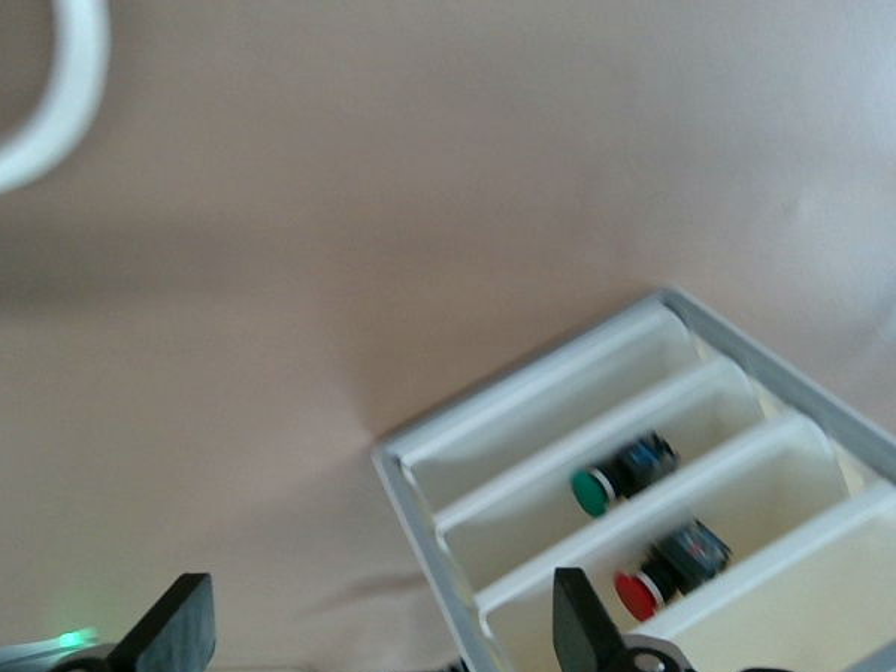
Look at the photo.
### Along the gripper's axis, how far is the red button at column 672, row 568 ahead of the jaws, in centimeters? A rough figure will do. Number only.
23

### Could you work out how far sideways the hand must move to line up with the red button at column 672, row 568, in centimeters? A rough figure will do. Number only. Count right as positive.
19

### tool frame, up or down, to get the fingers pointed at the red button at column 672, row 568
down

